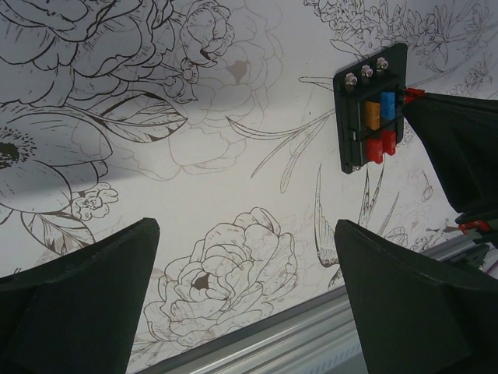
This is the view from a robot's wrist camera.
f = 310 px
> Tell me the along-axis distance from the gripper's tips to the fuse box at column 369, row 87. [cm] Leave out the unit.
11.0
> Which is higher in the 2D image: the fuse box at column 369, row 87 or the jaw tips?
the fuse box at column 369, row 87
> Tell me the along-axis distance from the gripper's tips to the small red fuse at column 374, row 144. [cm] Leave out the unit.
8.7
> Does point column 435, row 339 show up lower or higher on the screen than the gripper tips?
lower
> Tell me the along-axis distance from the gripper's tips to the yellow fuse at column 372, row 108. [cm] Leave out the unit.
9.3
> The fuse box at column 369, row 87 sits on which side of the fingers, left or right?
right
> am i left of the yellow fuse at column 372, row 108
yep
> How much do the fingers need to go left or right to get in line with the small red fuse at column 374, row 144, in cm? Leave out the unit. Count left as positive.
-10.0
